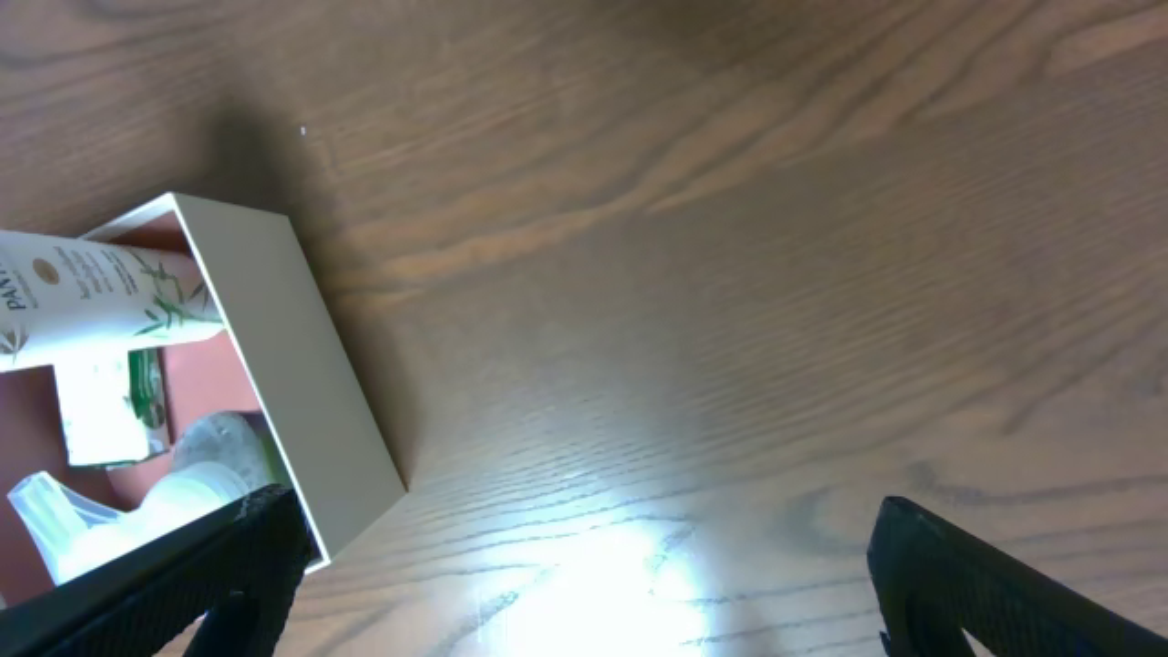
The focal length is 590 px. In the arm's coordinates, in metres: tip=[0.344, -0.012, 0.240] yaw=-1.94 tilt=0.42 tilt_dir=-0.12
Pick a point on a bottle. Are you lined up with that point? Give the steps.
Bottle: pixel (95, 294)
Where the gripper would land: (626, 376)
Gap right in the image ≈ -0.226 m
Gap up in the image ≈ 0.043 m
Image right, in the arm's axes = (cos(yaw), sin(yaw)) = (cos(-1.94), sin(-1.94)) = (-0.361, -0.933)
Image up, in the arm's axes = (-sin(yaw), cos(yaw)) = (0.933, -0.361)
Move = gap right × image right + gap up × image up = -0.226 × (-0.361, -0.933) + 0.043 × (0.933, -0.361) = (0.122, 0.195) m
Target = tip + move = (0.344, -0.012) + (0.122, 0.195) = (0.466, 0.183) m
Length of the move = √(0.122² + 0.195²) = 0.230 m
Lined up (within 0.02 m)? 0.230 ≥ 0.02, so no
